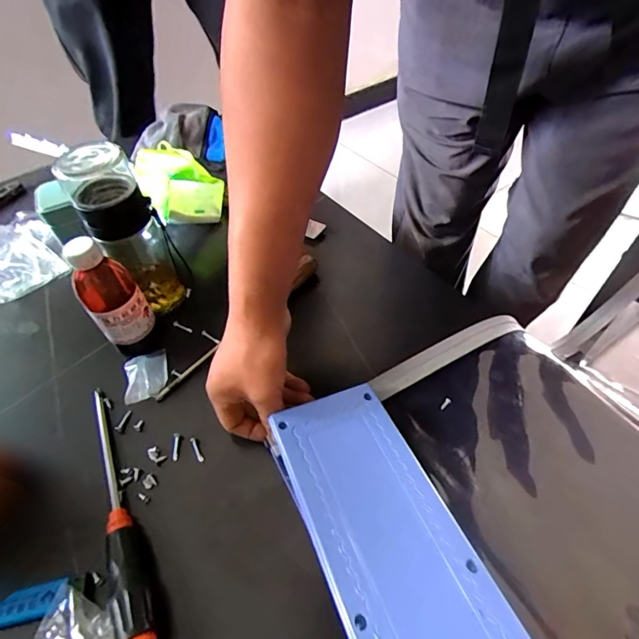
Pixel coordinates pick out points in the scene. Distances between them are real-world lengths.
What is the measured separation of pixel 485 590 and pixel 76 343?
0.521 m

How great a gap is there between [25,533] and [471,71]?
686mm

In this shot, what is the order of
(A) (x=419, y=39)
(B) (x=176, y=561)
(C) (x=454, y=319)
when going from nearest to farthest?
1. (B) (x=176, y=561)
2. (A) (x=419, y=39)
3. (C) (x=454, y=319)

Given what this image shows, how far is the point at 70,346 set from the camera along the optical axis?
1.759ft

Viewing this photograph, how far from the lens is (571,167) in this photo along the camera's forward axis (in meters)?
0.471

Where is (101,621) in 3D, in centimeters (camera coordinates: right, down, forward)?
(-16.7, 23.1, 31.8)

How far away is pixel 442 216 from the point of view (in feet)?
2.020

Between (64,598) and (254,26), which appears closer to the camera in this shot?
(254,26)

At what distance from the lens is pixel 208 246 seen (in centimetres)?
63.2

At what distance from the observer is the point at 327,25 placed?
29.2 cm

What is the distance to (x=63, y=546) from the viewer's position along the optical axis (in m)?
0.444

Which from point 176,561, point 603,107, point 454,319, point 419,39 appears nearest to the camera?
point 176,561

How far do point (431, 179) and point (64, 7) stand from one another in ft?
2.031

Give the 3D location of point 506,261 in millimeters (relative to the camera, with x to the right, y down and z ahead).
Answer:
(281, -87, 623)

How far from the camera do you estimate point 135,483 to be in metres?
0.386

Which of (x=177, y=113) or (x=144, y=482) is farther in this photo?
(x=177, y=113)

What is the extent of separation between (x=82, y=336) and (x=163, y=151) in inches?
11.30

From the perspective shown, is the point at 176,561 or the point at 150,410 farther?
the point at 150,410

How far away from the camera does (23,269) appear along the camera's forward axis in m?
0.570

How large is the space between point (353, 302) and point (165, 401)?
33.2cm

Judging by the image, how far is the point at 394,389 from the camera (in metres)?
0.417

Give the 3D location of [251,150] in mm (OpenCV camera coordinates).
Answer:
(-50, -125, 308)
